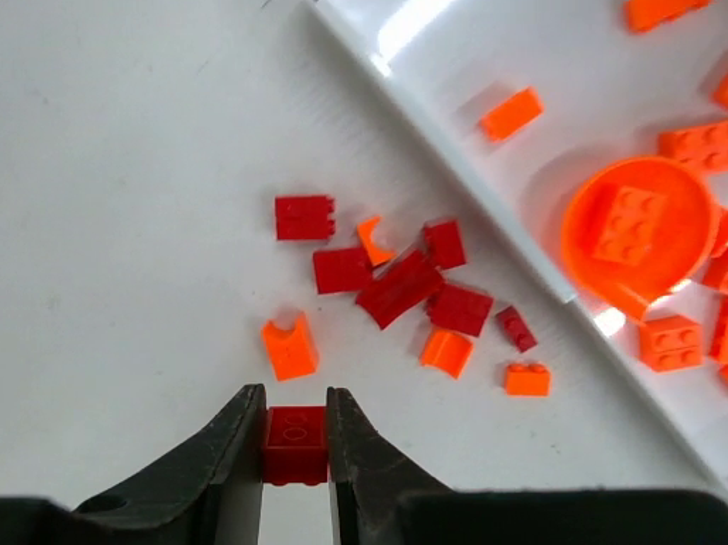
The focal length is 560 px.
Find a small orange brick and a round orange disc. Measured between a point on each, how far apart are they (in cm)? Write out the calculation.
Small orange brick: pixel (527, 380), depth ~ 21.6 cm
Round orange disc: pixel (643, 276), depth ~ 18.7 cm
Offset in the image plane ~ 4.7 cm
Depth offset = 21.6 - 18.7 = 2.9 cm
Straight-line distance = sqrt(offset in the image plane**2 + depth offset**2) = sqrt(4.7**2 + 2.9**2) = 5.5 cm
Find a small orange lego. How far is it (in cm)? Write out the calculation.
Location: (669, 340)
Edge pixels: (669, 317), (672, 370)
Size in pixels = sqrt((672 - 669)**2 + (370 - 317)**2) = 53 px
Physical size ~ 1.9 cm
Depth = focal length * physical size / size in pixels = 560 * 1.9 / 53 = 20.1 cm
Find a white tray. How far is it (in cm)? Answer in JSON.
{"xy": [448, 53], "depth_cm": 18.9}
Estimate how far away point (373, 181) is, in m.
0.208
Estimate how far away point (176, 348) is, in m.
0.237
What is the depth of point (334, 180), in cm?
21.0
